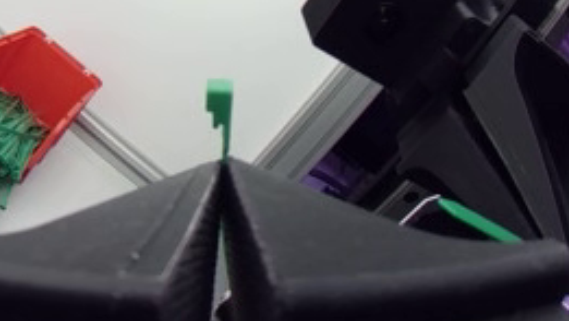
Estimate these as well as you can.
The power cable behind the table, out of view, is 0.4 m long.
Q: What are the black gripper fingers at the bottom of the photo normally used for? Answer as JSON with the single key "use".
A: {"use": "grasping and holding objects"}
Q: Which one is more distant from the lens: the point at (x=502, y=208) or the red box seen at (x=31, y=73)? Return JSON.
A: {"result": "red box seen at (x=31, y=73)"}
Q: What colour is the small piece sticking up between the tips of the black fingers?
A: Green
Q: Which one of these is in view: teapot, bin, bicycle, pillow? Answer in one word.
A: Bin
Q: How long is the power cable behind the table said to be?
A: 0.4 m
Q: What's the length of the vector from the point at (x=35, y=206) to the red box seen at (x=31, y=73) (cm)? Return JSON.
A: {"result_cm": 23.5}
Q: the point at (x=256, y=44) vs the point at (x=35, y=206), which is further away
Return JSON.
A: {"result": "point at (x=256, y=44)"}
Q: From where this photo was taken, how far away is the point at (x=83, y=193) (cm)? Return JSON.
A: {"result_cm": 68.5}
